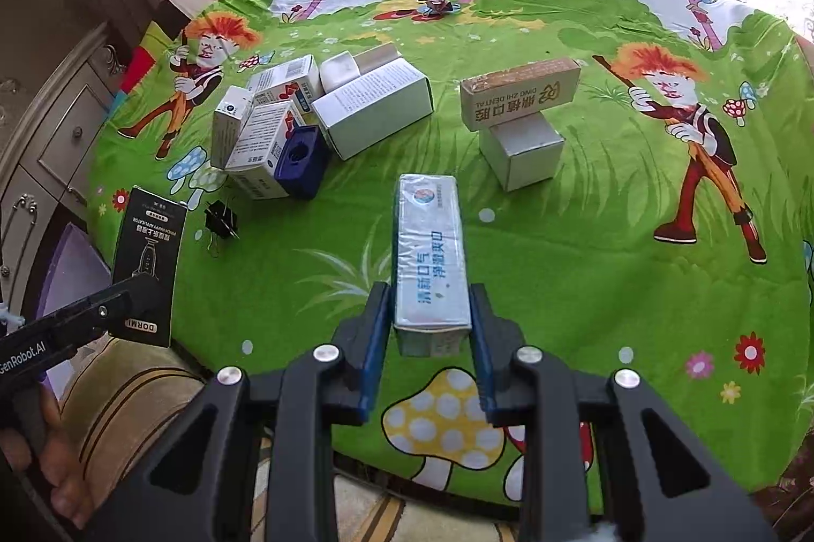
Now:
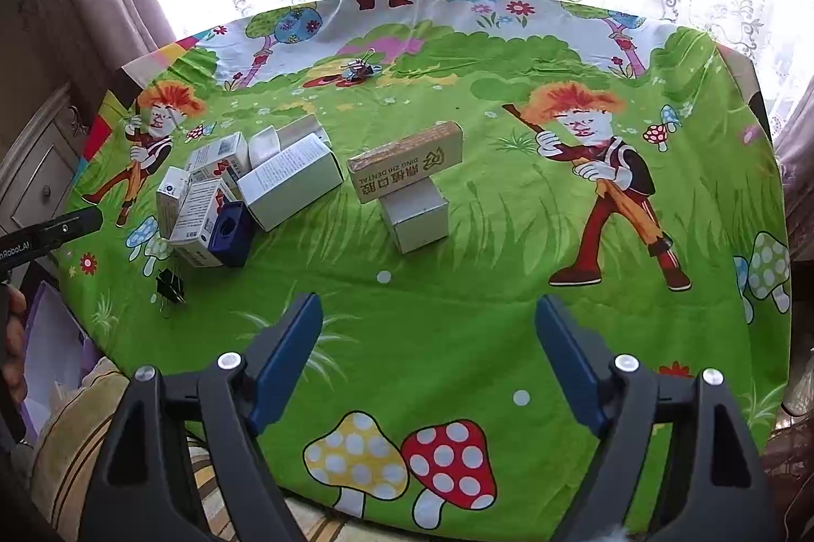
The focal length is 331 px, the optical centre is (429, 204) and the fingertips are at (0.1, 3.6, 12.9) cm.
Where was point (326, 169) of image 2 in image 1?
[417, 96]
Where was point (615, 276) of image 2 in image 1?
[706, 239]
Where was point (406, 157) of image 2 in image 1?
[526, 85]
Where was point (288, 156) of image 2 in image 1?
[375, 79]
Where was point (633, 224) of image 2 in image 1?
[720, 191]
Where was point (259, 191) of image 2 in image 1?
[341, 114]
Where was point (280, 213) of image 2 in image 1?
[362, 141]
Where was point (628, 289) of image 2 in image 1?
[717, 255]
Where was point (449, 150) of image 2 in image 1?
[564, 86]
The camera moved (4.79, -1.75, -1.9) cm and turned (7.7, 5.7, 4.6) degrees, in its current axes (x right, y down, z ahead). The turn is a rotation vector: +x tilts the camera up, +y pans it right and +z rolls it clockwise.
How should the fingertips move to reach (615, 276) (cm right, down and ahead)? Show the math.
In image 1: (706, 239)
Lens distortion: too large to triangulate
Depth ≈ 20.2 cm
Right of the camera ≈ 13.0 cm
Down from the camera ≈ 5.0 cm
Offset = (right, down, depth) - fingertips = (13.0, 5.0, 20.2) - (0.1, 3.6, 12.9) = (12.9, 1.4, 7.3) cm
Between the fingers? no
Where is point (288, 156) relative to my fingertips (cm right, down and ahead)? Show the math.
In image 1: (375, 79)
Lens distortion: too large to triangulate
Depth ≈ 26.2 cm
Right of the camera ≈ -12.0 cm
Down from the camera ≈ -4.1 cm
Offset = (right, down, depth) - fingertips = (-12.0, -4.1, 26.2) - (0.1, 3.6, 12.9) = (-12.1, -7.7, 13.3) cm
Between the fingers? no
